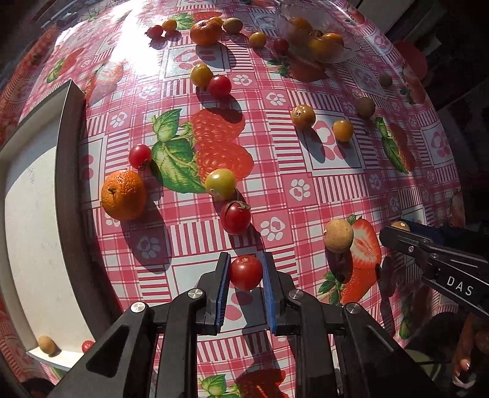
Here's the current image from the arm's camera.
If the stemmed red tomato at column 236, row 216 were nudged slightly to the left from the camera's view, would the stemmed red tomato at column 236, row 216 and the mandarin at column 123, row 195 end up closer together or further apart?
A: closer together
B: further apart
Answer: A: closer together
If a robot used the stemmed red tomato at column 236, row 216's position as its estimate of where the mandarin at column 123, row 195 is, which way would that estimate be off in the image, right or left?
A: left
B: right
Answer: B: right
